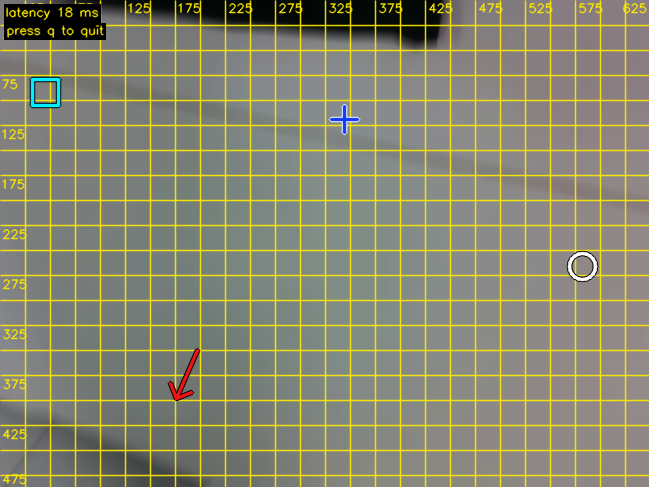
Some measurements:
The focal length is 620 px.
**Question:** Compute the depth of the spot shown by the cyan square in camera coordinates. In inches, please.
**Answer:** 16.0 in

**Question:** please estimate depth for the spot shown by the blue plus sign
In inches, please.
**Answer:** 12.8 in

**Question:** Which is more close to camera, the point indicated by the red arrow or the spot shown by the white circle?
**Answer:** the spot shown by the white circle

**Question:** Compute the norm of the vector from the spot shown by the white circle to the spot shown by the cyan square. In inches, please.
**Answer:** 13.7 in

